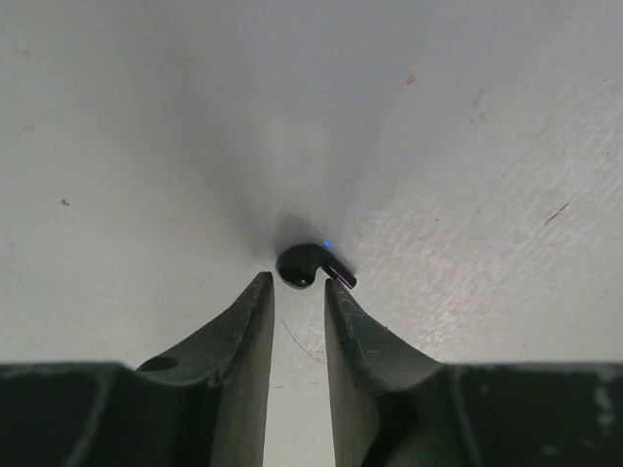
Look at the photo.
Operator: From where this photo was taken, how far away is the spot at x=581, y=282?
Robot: 159 mm.
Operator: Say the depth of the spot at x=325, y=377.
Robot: 210 mm.
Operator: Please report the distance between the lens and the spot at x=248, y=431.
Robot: 98 mm.
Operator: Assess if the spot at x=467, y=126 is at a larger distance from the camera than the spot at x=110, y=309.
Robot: No.
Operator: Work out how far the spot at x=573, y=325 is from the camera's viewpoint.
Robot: 177 mm.
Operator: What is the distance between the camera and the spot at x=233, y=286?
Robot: 165 mm.
